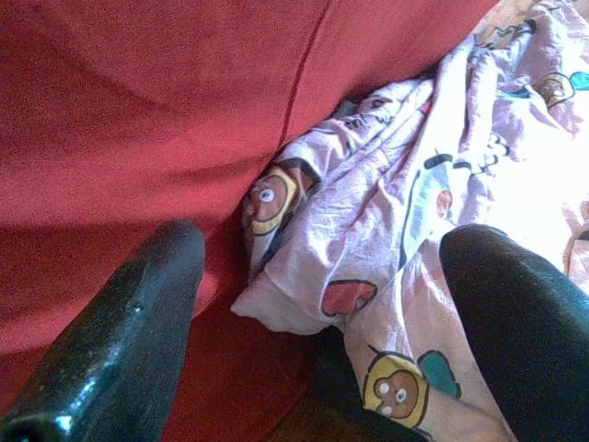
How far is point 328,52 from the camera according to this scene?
0.223 meters

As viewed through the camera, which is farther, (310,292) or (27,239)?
(310,292)

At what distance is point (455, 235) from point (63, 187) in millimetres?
124

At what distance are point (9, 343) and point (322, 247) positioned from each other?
9.14 inches

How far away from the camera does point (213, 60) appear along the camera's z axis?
141 mm

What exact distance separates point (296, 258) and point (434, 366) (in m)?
0.168

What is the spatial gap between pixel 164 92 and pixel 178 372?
9.7cm

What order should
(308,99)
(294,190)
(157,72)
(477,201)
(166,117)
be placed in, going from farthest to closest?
1. (477,201)
2. (294,190)
3. (308,99)
4. (166,117)
5. (157,72)

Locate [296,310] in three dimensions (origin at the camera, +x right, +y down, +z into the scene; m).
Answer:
(0.000, 0.086, 0.357)

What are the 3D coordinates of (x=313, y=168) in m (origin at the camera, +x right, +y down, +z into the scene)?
(0.015, -0.049, 0.347)

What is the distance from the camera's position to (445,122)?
0.426 meters

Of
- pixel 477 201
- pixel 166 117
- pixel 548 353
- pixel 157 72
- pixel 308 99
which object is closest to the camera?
pixel 548 353

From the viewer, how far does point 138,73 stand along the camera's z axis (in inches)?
4.62

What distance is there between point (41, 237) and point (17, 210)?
0.019 m

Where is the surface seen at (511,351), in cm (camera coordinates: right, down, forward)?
(4.3, 2.6, 7.3)

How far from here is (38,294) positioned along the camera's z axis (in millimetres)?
156

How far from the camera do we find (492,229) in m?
0.092

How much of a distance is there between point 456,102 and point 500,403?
1.513ft

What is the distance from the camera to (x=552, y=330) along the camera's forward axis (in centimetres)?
6.3

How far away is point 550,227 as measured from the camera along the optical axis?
39.4 centimetres

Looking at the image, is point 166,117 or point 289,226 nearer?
point 166,117

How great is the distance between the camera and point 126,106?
12.4cm
